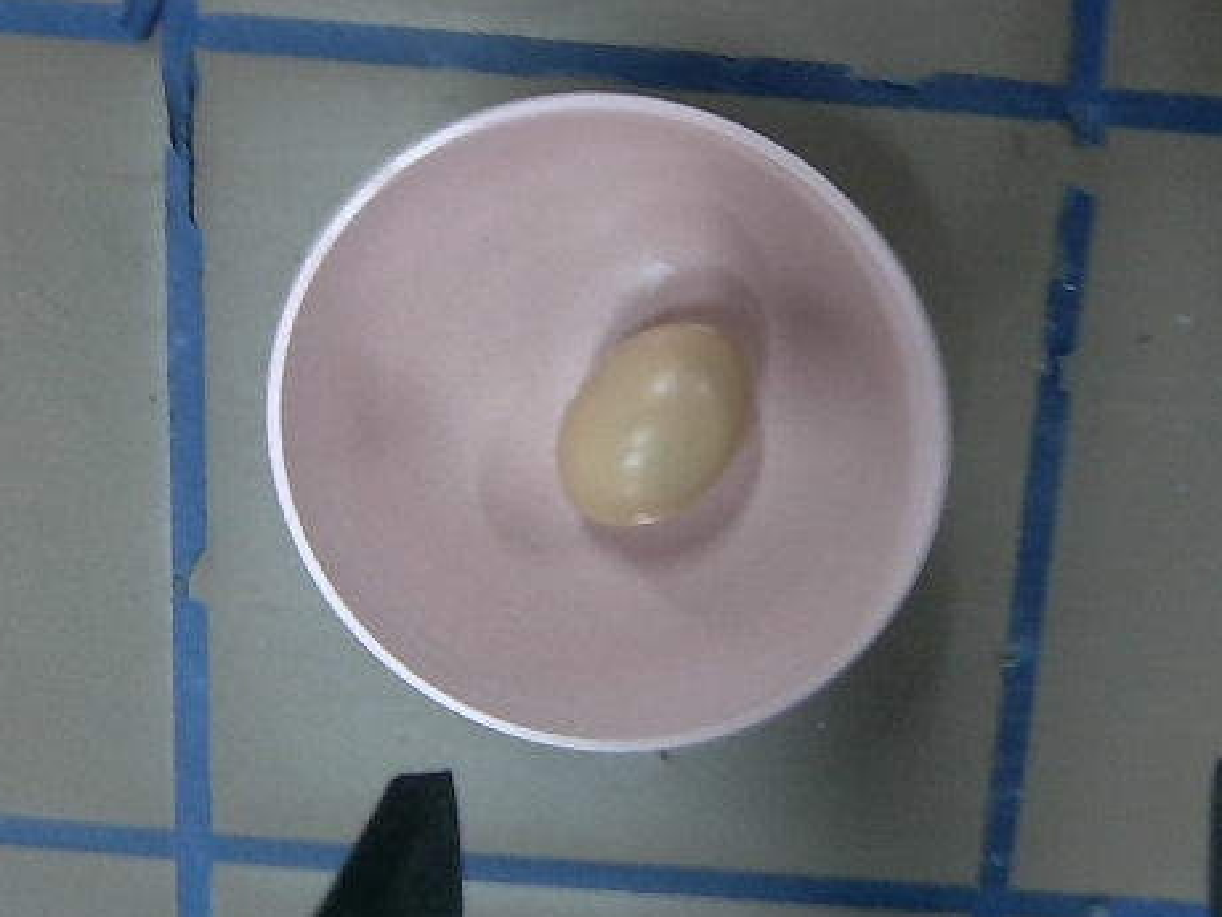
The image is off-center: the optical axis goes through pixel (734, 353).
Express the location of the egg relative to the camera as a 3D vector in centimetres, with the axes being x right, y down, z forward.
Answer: (-1.9, 1.8, 30.0)
